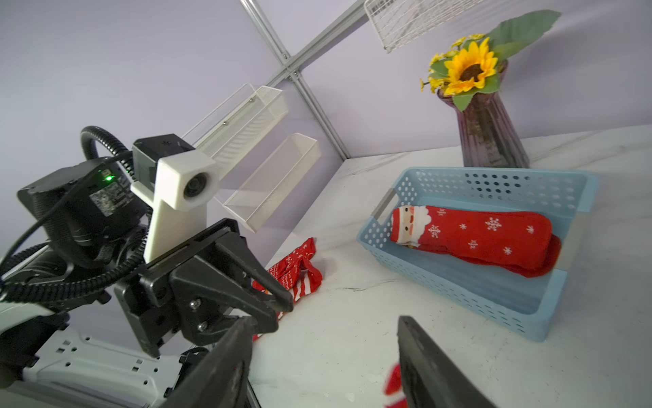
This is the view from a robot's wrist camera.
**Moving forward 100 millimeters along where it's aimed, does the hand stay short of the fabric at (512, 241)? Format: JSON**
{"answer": true}

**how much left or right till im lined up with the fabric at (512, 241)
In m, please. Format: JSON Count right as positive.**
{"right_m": 0.290}

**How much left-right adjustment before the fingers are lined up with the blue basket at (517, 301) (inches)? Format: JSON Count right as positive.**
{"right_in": 10.6}

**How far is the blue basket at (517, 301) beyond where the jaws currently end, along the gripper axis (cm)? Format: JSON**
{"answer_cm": 16.5}

